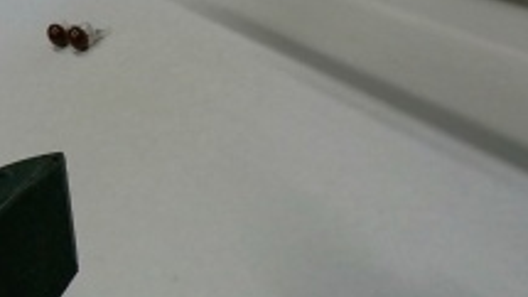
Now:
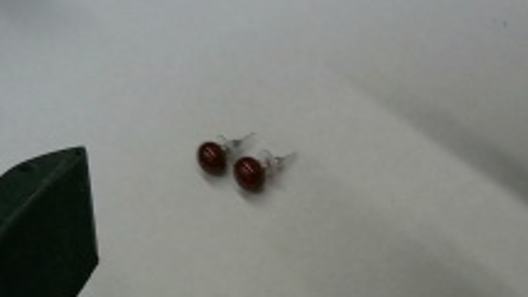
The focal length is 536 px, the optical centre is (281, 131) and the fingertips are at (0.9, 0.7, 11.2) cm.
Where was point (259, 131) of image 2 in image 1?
[92, 22]
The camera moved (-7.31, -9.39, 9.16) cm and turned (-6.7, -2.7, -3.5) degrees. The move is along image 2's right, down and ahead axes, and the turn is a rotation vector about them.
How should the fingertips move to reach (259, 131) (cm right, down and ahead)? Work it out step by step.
In image 1: (92, 22)
Lens distortion: small
Without the rotation = (92, 22) rotated by (6.7, 2.7, 3.5) degrees = (123, -54)
Disparity in y = -54 - 131 = -185 px
Pixels from centre = -54 - 131 = -185 px
Depth = (focal length · move down - pixels from centre · move ahead) / disparity = (536 · (-9.39) - (-185) · 9.16) / (-185) = (-5033.04 - (-1694.6)) / (-185) = -3338.44 / (-185) = 18.0 cm
Right of the camera = (x - centre x) · depth / focal length = (259 - 281) · 18.0 / 536 = -0.7 cm
Down from the camera = (y - centre y) · depth / focal length = (131 - 131) · 18.0 / 536 = 0.0 cm
Offset = (right, down, depth) - fingertips = (-0.7, 0.0, 18.0) - (0.9, 0.7, 11.2) = (-1.6, -0.7, 6.8) cm
Would closing now pinch that exact spot? no
